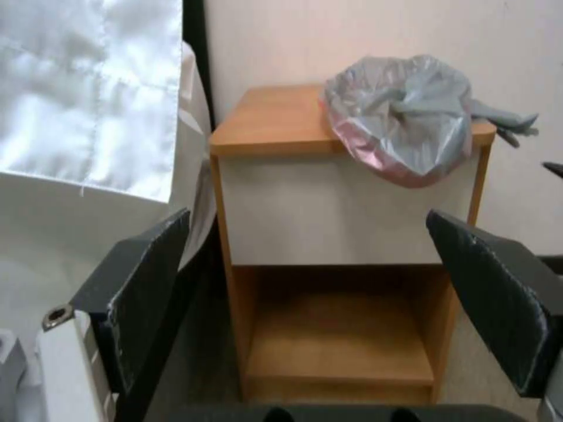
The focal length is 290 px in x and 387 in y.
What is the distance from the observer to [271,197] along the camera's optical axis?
428 mm

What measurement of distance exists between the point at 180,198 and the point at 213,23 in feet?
1.611

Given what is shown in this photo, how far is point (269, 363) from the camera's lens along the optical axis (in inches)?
23.26

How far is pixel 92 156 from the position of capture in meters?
0.146

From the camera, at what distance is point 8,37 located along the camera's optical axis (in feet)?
0.437

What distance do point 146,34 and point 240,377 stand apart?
54.0 centimetres

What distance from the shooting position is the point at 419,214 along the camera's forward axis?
0.415m

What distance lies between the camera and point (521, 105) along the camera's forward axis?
66.0 cm

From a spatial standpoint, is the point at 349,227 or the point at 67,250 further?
the point at 349,227

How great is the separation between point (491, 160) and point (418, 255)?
43.9 centimetres

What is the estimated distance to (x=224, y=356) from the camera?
681 millimetres

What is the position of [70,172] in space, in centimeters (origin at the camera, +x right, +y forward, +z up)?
(-10.7, 14.3, 1.4)

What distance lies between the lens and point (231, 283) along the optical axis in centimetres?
50.4

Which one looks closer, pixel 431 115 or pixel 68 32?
pixel 68 32

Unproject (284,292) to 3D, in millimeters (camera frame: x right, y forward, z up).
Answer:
(5, 730, -158)

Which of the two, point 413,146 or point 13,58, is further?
point 413,146

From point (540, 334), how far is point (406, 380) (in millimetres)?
551

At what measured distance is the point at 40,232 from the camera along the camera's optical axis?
0.570ft

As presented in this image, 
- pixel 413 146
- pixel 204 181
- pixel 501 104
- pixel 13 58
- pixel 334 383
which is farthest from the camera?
pixel 501 104

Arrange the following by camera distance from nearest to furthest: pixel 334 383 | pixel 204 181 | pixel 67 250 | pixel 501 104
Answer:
pixel 67 250 → pixel 204 181 → pixel 334 383 → pixel 501 104

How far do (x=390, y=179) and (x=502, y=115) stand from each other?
0.228 meters

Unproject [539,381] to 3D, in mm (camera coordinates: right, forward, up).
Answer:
(68, 75, -34)

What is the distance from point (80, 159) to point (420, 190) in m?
0.392
